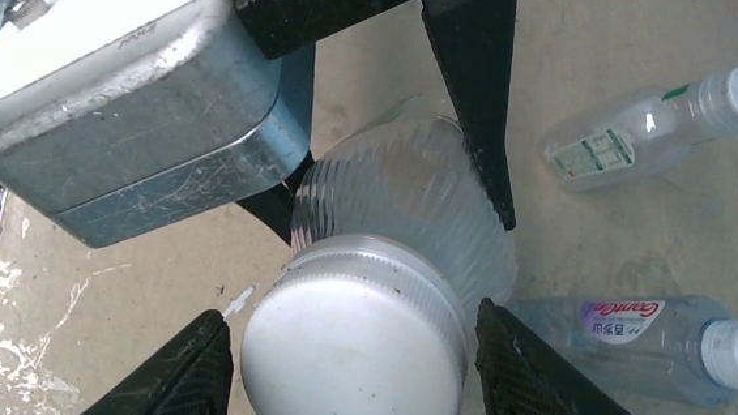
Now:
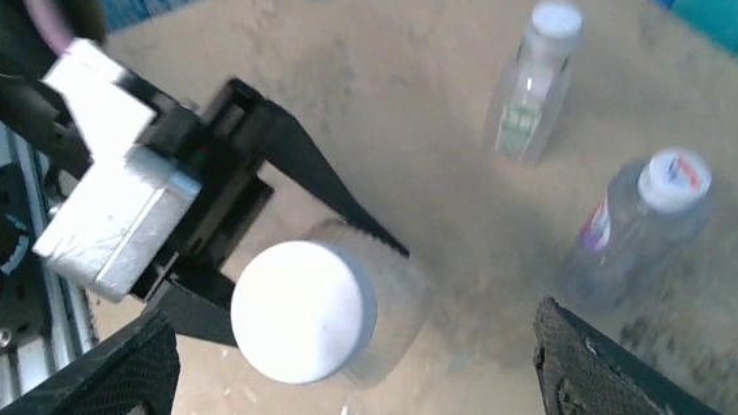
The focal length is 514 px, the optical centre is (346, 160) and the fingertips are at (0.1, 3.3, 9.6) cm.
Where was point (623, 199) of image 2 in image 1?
[674, 325]
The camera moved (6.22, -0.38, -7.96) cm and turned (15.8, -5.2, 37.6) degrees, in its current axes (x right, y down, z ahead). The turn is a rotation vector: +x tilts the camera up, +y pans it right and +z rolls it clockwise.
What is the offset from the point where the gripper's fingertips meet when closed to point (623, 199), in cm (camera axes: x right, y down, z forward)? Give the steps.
Match in image 1: (674, 325)
Lens distortion: small
Without the rotation = (674, 325) rotated by (-15.8, 5.2, -37.6) degrees = (855, 205)
Disparity in x = 855 - 623 = 232 px
Pixels from centre = 855 - 346 = 509 px
Depth = (focal length * move right - pixels from centre * move ahead) / disparity = (514 * 6.22 - 509 * (-7.96)) / 232 = (3197.08 - (-4051.64)) / 232 = 7248.72 / 232 = 31.2 cm
Right of the camera: about 17.0 cm
Down from the camera: about 2.4 cm
From the fingertips = (right, down, depth) - fingertips = (17.0, 2.4, 31.2) - (0.1, 3.3, 9.6) = (16.9, -0.9, 21.6) cm
Between the fingers? no
